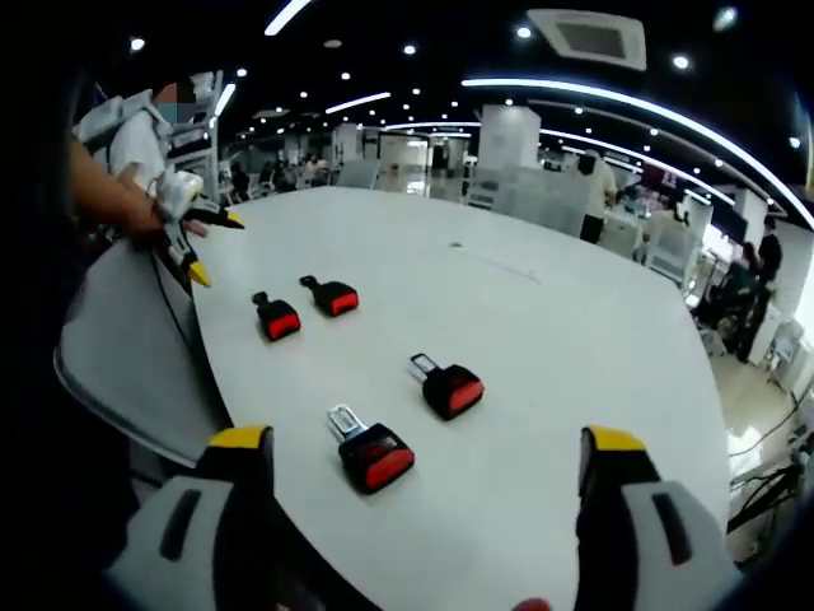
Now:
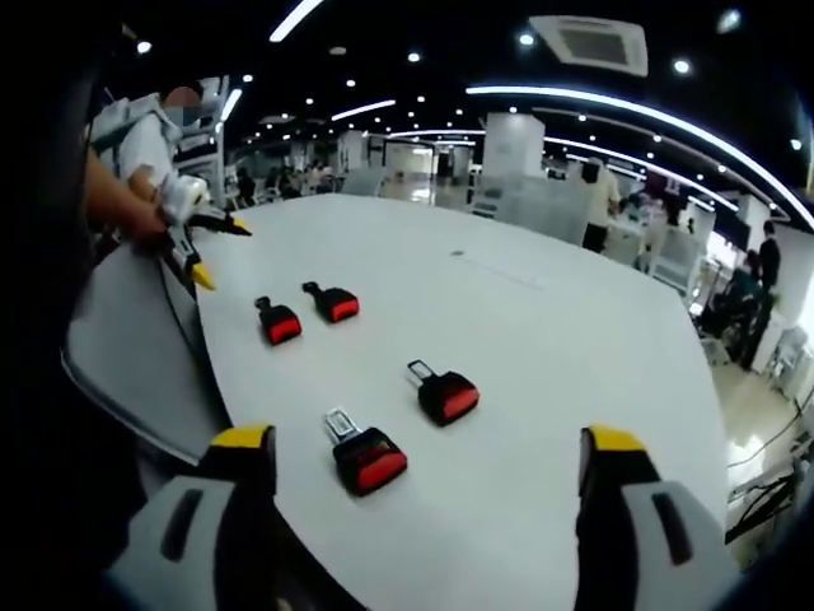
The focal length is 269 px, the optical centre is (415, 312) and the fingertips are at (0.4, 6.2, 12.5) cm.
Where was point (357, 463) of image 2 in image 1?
[364, 461]
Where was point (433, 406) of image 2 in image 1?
[437, 400]
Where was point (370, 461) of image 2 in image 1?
[377, 458]
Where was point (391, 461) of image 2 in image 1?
[397, 458]
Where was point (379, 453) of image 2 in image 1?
[386, 450]
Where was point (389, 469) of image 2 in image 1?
[396, 466]
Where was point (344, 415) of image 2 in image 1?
[348, 412]
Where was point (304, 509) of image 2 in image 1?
[310, 508]
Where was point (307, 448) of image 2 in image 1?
[311, 447]
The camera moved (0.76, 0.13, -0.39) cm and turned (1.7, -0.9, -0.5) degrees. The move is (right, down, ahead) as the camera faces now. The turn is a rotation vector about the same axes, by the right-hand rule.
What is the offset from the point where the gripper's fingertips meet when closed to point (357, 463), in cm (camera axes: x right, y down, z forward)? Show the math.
Match in image 1: (364, 461)
Lens distortion: too large to triangulate
Estimated depth ≈ 18.0 cm
Right of the camera ≈ -4.4 cm
Down from the camera ≈ 11.6 cm
Offset = (right, down, depth) − fingertips = (-4.4, 11.6, 18.0) − (0.4, 6.2, 12.5) = (-4.8, 5.4, 5.5) cm
Between the fingers? no
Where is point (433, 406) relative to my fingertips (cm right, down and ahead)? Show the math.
Match in image 1: (437, 400)
Lens distortion: small
Corrected for the turn = (437, 400) rotated by (-1.7, 0.9, 0.5) degrees = (441, 409)
Shift in x = 441 − 433 = 8 px, too small to triangulate
Estimated depth ≈ 24.9 cm
Right of the camera ≈ 1.7 cm
Down from the camera ≈ 9.1 cm
Offset = (right, down, depth) − fingertips = (1.7, 9.1, 24.9) − (0.4, 6.2, 12.5) = (1.3, 2.9, 12.4) cm
Between the fingers? no
